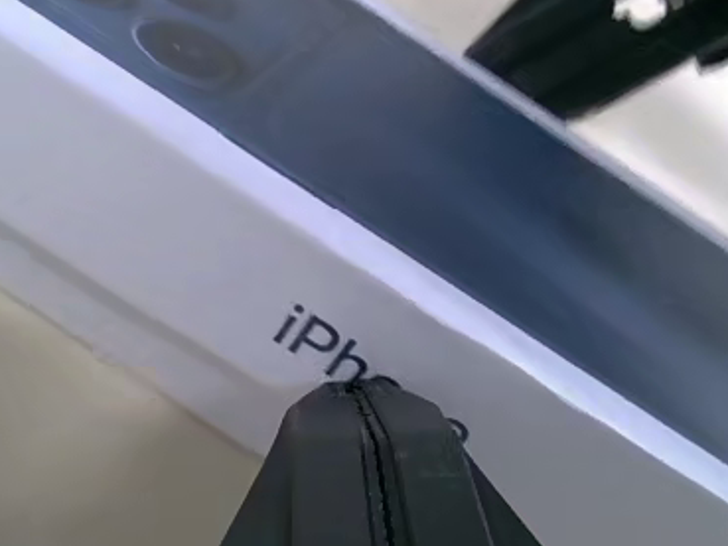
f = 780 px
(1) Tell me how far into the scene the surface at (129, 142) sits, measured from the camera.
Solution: 0.090 m
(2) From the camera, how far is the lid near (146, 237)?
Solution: 0.095 m
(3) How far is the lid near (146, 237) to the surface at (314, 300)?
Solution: 0.022 m
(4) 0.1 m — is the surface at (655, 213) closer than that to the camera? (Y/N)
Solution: N
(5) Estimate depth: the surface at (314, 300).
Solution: 0.093 m
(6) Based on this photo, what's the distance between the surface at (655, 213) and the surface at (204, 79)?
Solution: 0.100 m
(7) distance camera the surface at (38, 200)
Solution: 0.096 m
